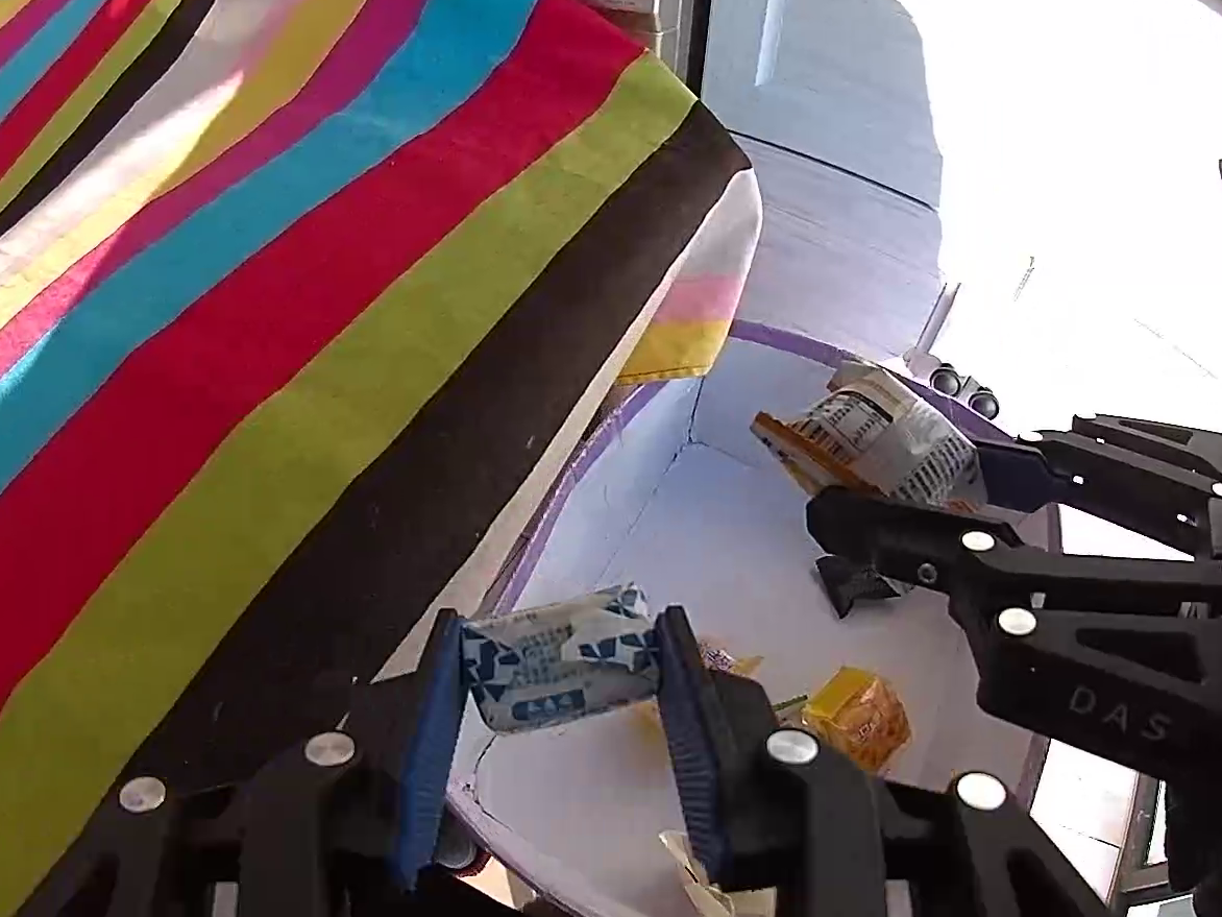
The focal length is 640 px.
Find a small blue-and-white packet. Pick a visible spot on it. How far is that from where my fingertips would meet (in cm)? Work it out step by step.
Where the fingertips would meet: at (562, 638), depth ≈ 13.1 cm
Small blue-and-white packet: at (552, 668), depth ≈ 10.8 cm
Forward = object depth − fingertip depth = 10.8 − 13.1 = -2.3 cm
Right of the fingertips ≈ -0.2 cm
Down from the fingertips ≈ 0.0 cm
Distance = √(forward² + right² + down²) = √((-2.3)² + (-0.2)² + 0.0²) = 2.3 cm
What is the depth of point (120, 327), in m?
0.193
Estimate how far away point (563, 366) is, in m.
0.198
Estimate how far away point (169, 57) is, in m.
0.312
